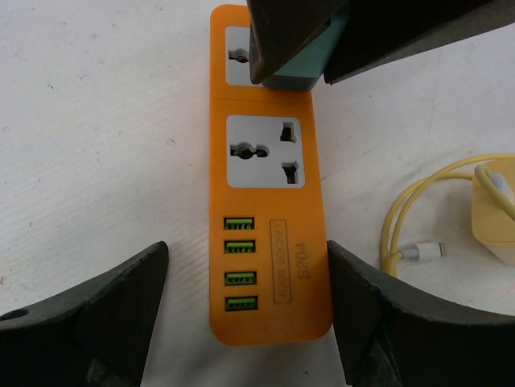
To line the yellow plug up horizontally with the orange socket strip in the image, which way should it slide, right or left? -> Left.
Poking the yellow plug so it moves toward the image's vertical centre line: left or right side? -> Right.
